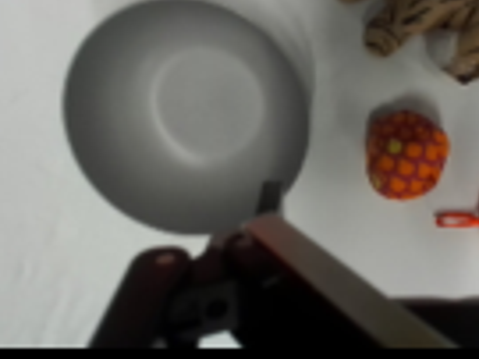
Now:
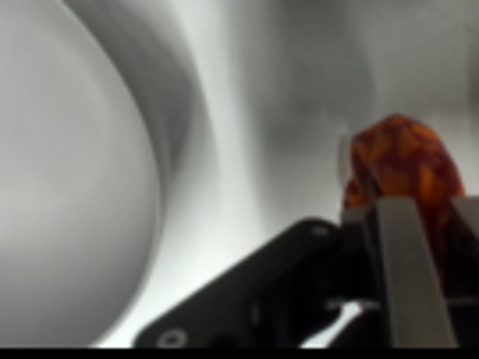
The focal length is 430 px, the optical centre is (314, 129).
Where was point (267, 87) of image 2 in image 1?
[349, 110]
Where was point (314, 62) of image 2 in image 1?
[375, 101]
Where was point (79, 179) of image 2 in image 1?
[237, 142]
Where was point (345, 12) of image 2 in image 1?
[396, 79]
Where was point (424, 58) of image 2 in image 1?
[432, 109]
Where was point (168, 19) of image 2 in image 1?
[307, 68]
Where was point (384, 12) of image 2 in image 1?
[415, 82]
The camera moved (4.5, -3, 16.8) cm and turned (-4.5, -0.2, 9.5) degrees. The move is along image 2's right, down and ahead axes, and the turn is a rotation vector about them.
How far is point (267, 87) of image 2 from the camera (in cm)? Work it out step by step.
Same point in image 1: (349, 110)
Lens distortion: small
With the camera's turn undone = (349, 110) rotated by (4.5, 0.2, -9.5) degrees = (344, 70)
Shift in x = 344 − 267 = 77 px
Pixels from centre = 344 − 314 = 30 px
Depth = (focal length × move right − pixels from centre × move ahead) / shift = (430 × 4.5 − 30 × 16.8) / 77 = (1935 − 504) / 77 = 1431 / 77 = 18.6 cm
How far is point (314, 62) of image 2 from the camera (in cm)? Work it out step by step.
Same point in image 1: (375, 101)
Lens distortion: small
With the camera's turn undone = (375, 101) rotated by (4.5, 0.2, -9.5) degrees = (369, 57)
Shift in x = 369 − 314 = 55 px
Pixels from centre = 369 − 314 = 55 px
Depth = (focal length × move right − pixels from centre × move ahead) / shift = (430 × 4.5 − 55 × 16.8) / 55 = (1935 − 924) / 55 = 1011 / 55 = 18.4 cm
